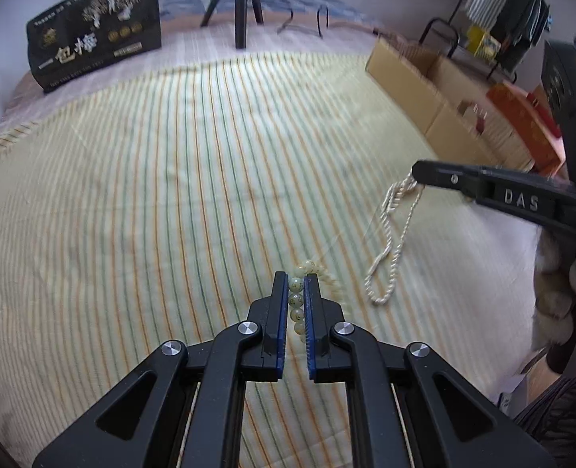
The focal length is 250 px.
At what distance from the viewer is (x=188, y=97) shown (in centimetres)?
21.6

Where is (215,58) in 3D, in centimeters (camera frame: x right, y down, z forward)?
(-10.0, -23.2, 25.8)

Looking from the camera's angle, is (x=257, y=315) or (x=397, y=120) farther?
(x=397, y=120)

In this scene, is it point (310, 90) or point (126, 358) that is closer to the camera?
point (126, 358)

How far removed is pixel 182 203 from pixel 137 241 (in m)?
0.044

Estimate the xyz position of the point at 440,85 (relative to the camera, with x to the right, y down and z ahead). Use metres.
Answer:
(0.275, -0.262, 0.318)

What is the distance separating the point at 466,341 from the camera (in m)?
0.161

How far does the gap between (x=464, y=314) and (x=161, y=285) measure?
0.245 metres

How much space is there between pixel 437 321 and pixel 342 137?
19.1 cm

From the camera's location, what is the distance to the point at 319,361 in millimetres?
67

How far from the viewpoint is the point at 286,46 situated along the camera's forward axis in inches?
11.87

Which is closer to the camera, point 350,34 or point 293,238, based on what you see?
point 293,238

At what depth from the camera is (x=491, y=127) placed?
267mm

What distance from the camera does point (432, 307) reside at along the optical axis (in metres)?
0.170

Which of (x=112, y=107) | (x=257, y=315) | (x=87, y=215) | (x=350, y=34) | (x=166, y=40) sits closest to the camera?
(x=257, y=315)

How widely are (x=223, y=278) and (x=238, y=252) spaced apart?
2.0 cm

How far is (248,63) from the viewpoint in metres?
0.258

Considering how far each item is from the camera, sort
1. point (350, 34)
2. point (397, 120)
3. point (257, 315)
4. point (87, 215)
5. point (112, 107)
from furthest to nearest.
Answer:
point (350, 34), point (397, 120), point (112, 107), point (87, 215), point (257, 315)

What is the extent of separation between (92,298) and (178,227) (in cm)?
8.6

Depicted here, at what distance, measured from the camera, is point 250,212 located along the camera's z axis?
0.177 meters

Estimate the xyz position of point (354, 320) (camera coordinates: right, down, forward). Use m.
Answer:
(0.045, 0.059, 0.157)

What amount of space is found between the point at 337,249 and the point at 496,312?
0.631 feet

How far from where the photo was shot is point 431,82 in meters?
0.331
